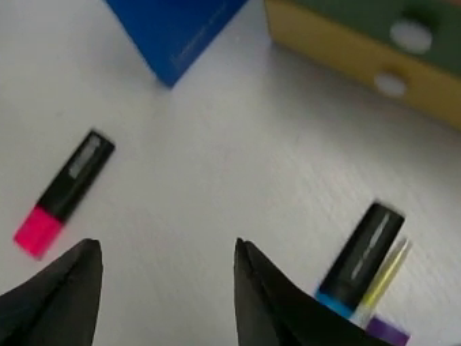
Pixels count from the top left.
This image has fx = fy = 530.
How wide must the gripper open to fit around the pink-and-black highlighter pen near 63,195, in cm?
Approximately 2.5cm.

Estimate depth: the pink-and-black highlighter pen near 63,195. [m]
I'd estimate 0.399m.

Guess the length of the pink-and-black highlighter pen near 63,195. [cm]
My estimate is 10.3cm.

